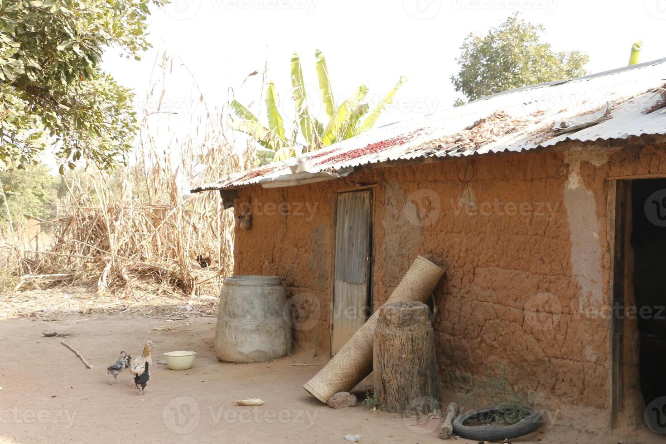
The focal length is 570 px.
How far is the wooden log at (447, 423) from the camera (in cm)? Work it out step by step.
Edges: (455, 403), (443, 439)
Actual size ≈ 30.3 cm
Apparent size = sqrt((455 - 443)^2 + (439 - 403)^2) = 38 px
Depth = focal length * actual size / apparent size = 570 * 30.3 / 38 = 454.5 cm
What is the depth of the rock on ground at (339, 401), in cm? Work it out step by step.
Edges: (326, 402), (357, 399)
Actual size ≈ 28.6 cm
Apparent size = sqrt((357 - 326)^2 + (402 - 399)^2) = 31 px
Depth = focal length * actual size / apparent size = 570 * 28.6 / 31 = 525.9 cm
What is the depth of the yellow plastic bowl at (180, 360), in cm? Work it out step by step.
Edges: (164, 355), (196, 355)
Actual size ≈ 40.2 cm
Apparent size = 196 - 164 = 32 px
Depth = focal length * actual size / apparent size = 570 * 40.2 / 32 = 716.1 cm
